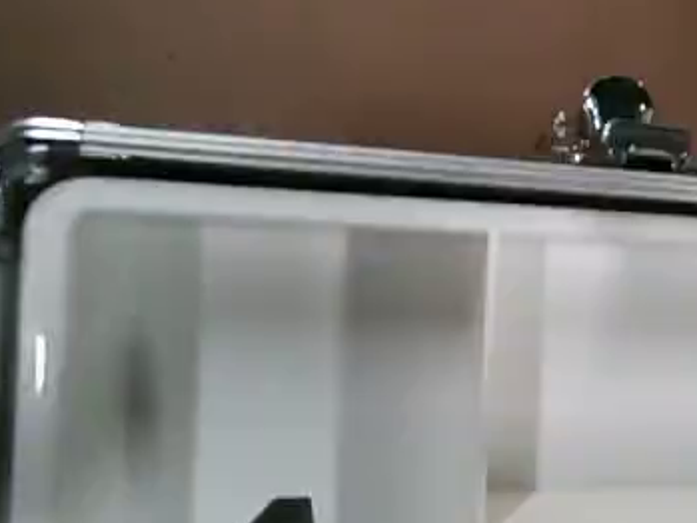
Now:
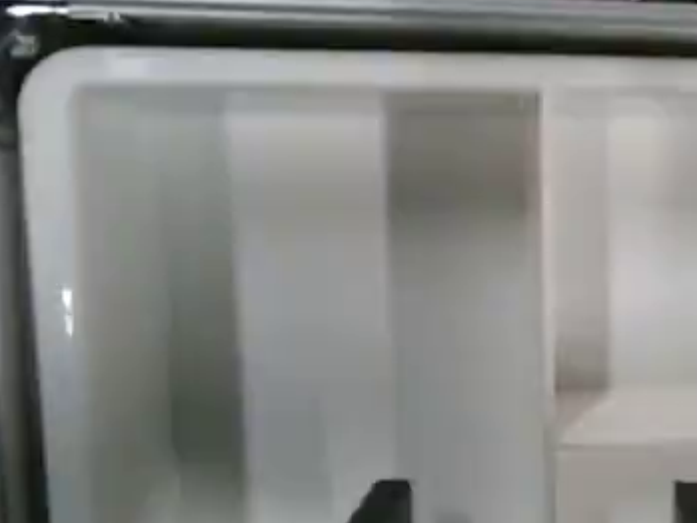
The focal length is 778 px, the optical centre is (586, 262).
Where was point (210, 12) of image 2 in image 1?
[205, 156]
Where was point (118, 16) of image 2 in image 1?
[125, 157]
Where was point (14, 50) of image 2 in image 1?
[27, 179]
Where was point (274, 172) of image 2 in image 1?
[241, 282]
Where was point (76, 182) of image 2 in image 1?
[67, 294]
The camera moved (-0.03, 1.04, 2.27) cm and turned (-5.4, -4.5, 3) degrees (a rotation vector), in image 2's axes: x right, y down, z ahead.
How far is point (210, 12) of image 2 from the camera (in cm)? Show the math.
Same point in image 1: (205, 156)
Lens distortion: small
With the camera's turn undone = (205, 156) rotated by (5.4, 4.5, -3) degrees = (266, 103)
Disparity in y = 103 - 12 = 91 px
Pixels from centre = 103 - 262 = -159 px
Depth = (focal length × move down - pixels from centre × move ahead) / disparity = (778 × 1.04 - (-159) × 2.27) / 91 = (809.12 - (-360.93)) / 91 = 1170.05 / 91 = 12.9 cm
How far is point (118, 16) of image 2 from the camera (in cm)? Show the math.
Same point in image 1: (125, 157)
Lens distortion: small
With the camera's turn undone = (125, 157) rotated by (5.4, 4.5, -3) degrees = (191, 110)
Disparity in y = 110 - 16 = 94 px
Pixels from centre = 110 - 262 = -152 px
Depth = (focal length × move down - pixels from centre × move ahead) / disparity = (778 × 1.04 - (-152) × 2.27) / 94 = (809.12 - (-345.04)) / 94 = 1154.16 / 94 = 12.3 cm
